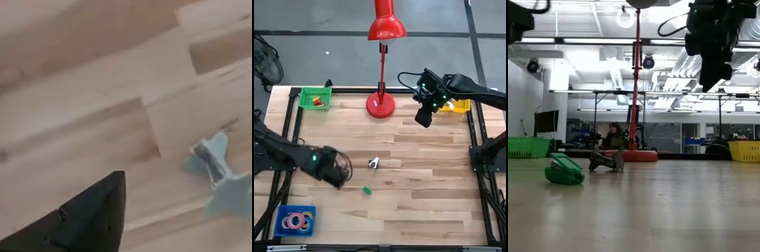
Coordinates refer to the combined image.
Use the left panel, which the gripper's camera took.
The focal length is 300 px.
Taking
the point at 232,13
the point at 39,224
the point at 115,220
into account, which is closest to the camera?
the point at 39,224

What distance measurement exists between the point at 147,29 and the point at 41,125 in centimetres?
9.9

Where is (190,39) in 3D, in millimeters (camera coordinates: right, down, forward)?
(42, -56, 192)

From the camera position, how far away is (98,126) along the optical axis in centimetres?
21.1

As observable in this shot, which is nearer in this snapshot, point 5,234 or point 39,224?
point 39,224

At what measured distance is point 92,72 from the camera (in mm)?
206

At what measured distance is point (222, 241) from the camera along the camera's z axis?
209mm

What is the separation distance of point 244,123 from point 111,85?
9.3 cm

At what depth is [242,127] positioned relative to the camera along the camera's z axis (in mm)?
195

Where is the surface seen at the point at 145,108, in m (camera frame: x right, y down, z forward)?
(0.014, -0.012, 0.204)

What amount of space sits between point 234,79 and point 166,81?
0.045 m

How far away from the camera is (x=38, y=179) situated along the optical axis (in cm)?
22.5

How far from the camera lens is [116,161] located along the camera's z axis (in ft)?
0.699

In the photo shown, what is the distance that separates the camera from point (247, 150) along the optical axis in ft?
0.644

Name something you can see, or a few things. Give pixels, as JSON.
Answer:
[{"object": "small pale staple remover", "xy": [218, 174]}]

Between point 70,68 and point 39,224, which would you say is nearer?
point 39,224

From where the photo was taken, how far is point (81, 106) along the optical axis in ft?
0.693

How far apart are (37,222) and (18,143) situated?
0.163m
